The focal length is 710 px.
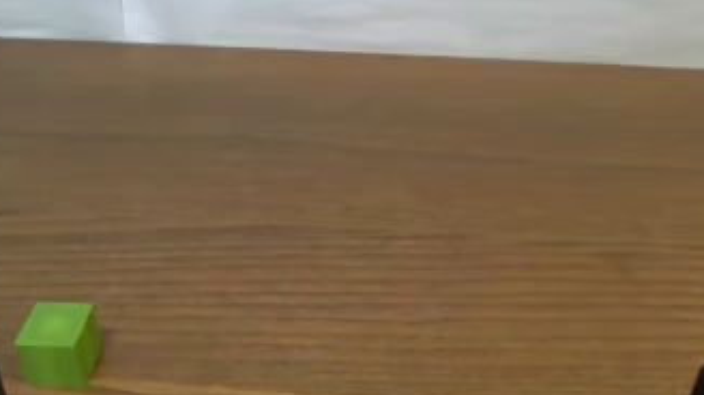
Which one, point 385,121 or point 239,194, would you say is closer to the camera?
point 239,194

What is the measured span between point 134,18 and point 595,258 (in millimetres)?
457

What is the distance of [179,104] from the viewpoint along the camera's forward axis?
21.56 inches

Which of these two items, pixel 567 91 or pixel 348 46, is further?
pixel 348 46

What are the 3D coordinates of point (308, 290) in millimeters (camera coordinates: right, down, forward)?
(-23, 49, 371)

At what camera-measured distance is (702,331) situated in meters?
0.35

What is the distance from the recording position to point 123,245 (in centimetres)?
39.8

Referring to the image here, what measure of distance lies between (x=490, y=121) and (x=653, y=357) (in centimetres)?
24.3

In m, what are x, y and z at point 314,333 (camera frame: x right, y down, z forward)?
(-0.019, 0.067, 0.345)

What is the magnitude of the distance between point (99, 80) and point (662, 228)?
439 mm

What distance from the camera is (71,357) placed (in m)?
0.30

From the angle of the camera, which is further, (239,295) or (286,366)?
(239,295)

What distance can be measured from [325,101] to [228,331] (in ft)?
0.84

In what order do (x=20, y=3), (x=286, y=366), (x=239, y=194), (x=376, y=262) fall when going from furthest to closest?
(x=20, y=3) → (x=239, y=194) → (x=376, y=262) → (x=286, y=366)

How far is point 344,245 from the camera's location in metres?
0.40

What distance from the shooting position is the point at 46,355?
0.30 metres

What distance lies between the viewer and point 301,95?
56.4cm

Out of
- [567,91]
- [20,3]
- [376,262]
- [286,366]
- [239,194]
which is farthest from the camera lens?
[20,3]

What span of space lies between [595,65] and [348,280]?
0.37m

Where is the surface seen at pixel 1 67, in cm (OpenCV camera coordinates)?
(-30.1, -11.2, 59.5)

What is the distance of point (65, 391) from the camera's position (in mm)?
309

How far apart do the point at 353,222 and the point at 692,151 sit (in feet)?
0.86

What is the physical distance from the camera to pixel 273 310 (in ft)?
1.17
